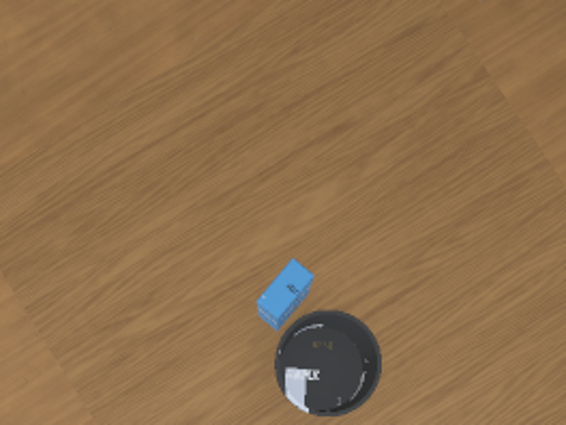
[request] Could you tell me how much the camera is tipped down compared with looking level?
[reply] 79°
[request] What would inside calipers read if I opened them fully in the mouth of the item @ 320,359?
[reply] 6.7 centimetres
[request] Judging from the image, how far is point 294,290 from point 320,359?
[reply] 12.8 centimetres
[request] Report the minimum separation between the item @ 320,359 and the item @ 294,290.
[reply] 0.9 centimetres
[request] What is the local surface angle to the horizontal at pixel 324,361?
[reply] 0°
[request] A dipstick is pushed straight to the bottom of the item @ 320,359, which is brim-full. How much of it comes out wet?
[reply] 10.6 centimetres
